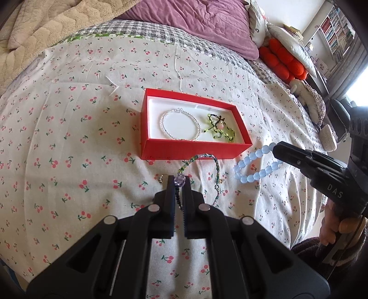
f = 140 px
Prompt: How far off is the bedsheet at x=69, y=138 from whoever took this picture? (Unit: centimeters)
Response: 16.9 cm

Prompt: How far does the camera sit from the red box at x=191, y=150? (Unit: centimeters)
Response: 19.7 cm

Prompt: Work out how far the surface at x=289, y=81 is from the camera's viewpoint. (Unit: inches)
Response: 27.3 in

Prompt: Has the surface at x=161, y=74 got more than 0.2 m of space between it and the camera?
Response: yes

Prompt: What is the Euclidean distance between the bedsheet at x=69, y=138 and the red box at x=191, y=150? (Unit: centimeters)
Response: 18.7 cm

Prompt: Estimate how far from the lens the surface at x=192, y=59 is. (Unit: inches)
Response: 14.2 in

